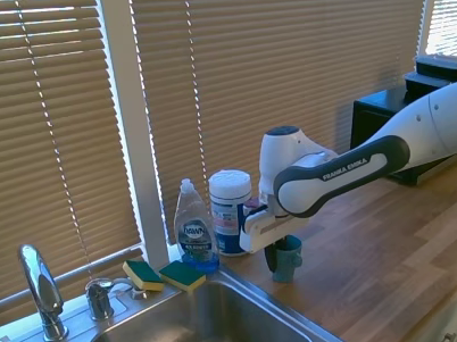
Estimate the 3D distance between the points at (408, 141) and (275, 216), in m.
0.345
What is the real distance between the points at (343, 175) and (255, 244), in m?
0.279
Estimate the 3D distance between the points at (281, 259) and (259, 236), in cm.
13.2
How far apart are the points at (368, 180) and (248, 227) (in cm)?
29.3
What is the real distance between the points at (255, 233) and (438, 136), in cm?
40.8
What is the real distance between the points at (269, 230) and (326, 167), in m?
0.250
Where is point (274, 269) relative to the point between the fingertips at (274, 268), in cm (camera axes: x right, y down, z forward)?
0.0, 0.1, -1.9
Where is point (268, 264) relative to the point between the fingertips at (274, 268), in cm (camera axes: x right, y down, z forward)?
-1.4, -1.3, -2.1
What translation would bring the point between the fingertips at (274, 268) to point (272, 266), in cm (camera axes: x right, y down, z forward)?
-0.6, -0.8, -2.7
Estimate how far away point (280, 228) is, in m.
1.016
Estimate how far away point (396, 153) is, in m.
0.739
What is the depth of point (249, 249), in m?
0.970
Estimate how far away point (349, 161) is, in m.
0.768
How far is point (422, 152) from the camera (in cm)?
74.7
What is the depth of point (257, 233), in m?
0.962
